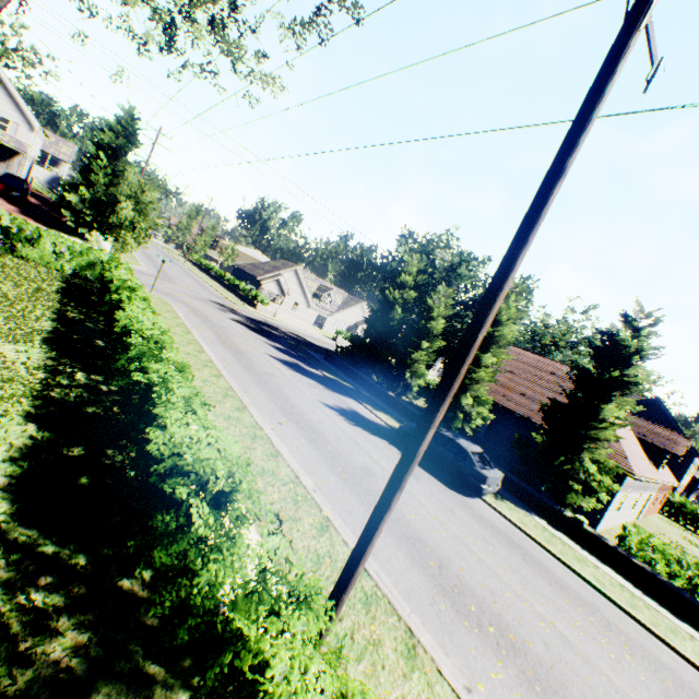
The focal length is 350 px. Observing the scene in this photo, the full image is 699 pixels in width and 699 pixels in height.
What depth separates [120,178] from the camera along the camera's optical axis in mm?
30188

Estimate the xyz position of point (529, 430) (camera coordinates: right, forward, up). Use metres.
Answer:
(10.62, 20.66, -4.81)

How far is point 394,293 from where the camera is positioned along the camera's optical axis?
91.0 ft

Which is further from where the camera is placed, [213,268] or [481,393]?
[213,268]

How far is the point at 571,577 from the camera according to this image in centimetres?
1116

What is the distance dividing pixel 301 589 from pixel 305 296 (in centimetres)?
5409

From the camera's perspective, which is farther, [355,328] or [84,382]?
[355,328]

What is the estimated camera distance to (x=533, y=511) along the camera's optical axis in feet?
51.2

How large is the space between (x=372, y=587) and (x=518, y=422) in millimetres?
17708

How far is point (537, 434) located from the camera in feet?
66.5

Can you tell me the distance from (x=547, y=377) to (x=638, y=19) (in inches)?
922

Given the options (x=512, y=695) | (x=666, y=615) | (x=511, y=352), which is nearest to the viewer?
(x=512, y=695)

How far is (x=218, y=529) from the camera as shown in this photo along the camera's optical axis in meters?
5.21

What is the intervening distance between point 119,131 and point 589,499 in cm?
4147

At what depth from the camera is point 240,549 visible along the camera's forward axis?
11.5ft

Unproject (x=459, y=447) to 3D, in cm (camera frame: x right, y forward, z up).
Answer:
(463, 1473, -412)

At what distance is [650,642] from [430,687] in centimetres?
880

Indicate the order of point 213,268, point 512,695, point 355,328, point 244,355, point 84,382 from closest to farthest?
1. point 512,695
2. point 84,382
3. point 244,355
4. point 213,268
5. point 355,328

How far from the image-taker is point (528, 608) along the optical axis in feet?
27.2

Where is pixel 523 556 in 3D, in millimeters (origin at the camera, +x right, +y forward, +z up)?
(5463, 10961, -6491)

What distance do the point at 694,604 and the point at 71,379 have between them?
20.3m

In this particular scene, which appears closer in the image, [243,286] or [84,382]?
[84,382]

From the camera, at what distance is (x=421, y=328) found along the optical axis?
79.2ft
